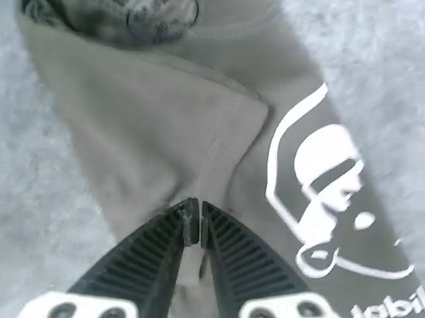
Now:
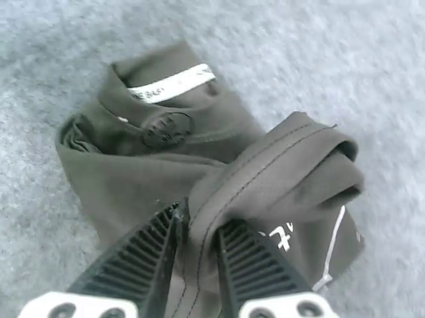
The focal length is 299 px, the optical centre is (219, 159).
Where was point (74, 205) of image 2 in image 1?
[45, 101]
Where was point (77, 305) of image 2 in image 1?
on the gripper
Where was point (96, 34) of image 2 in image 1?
out of view
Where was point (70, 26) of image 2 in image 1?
out of view
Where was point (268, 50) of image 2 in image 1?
out of view
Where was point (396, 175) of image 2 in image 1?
out of view
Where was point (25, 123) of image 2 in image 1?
out of view
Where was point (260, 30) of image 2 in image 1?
out of view
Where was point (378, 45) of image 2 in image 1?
out of view
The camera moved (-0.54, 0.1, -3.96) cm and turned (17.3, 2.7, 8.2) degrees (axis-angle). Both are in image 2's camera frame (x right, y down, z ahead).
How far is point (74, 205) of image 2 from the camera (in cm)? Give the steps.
In image 1: (45, 101)
Lens distortion: small
Corrected for the turn = (45, 101) rotated by (-17.3, -2.7, -8.2) degrees = (25, 219)
Disparity in x = 25 − 74 = -49 px
Pixels from centre = 25 − 219 = -194 px
Depth = (focal length × move right − pixels from centre × move ahead) / disparity = (299 × (-0.54) − (-194) × (-3.96)) / (-49) = (-161.46 − 768.24) / (-49) = -929.7 / (-49) = 19.0 cm
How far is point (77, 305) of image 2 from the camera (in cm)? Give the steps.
In image 1: it moves with the camera, so can't triangulate
Depth by eye ≈ 7.0 cm
